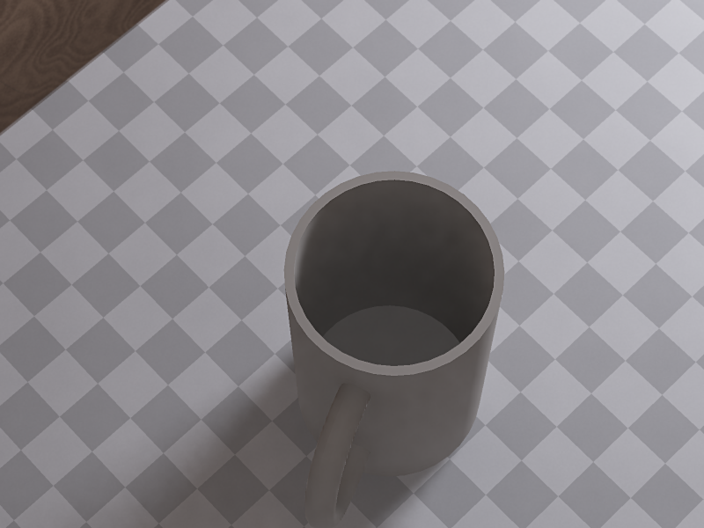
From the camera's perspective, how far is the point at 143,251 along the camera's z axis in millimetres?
643

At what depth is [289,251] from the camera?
520mm

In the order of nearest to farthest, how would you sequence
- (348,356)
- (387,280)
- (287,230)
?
(348,356) → (387,280) → (287,230)

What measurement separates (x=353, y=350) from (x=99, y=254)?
104mm

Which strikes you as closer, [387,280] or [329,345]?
[329,345]

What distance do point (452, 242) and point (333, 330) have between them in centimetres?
8.7

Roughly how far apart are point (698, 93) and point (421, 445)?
0.191 metres

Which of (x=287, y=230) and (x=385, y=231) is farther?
(x=287, y=230)

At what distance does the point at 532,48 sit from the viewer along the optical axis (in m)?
0.675

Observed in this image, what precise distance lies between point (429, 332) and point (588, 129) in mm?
105

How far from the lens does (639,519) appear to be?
60.4 centimetres

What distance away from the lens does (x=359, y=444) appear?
0.579 meters

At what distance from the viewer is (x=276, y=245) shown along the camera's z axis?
0.644 m

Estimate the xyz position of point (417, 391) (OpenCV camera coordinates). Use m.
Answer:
(0.020, 0.039, 0.521)

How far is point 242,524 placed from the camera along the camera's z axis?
0.604 metres

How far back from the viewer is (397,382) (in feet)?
1.675

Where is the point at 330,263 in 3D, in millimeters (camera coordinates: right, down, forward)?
(-7, 0, 571)
